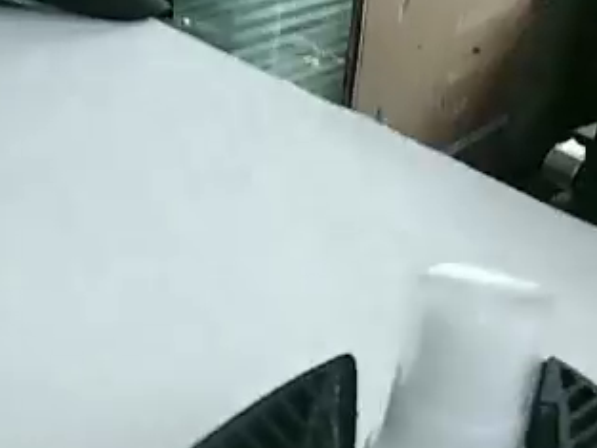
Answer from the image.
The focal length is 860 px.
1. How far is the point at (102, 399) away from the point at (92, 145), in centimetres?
I get 16.9 cm.
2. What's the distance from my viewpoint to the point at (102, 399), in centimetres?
28.8 cm from the camera.
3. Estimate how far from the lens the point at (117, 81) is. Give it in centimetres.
It's 48.3 cm away.
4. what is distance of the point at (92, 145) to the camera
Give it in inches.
16.8 in or so.
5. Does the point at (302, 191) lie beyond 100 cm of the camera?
No.
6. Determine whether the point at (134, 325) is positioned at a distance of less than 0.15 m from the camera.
No.
